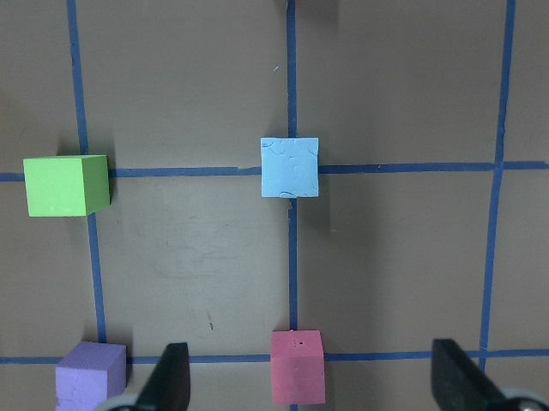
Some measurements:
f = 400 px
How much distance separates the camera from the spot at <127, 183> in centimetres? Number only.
46.4
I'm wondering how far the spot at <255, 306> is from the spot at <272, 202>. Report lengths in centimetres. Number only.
13.2
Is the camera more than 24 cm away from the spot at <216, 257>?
yes
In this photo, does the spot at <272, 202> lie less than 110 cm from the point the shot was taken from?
yes
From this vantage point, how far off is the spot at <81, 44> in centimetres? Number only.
43.8
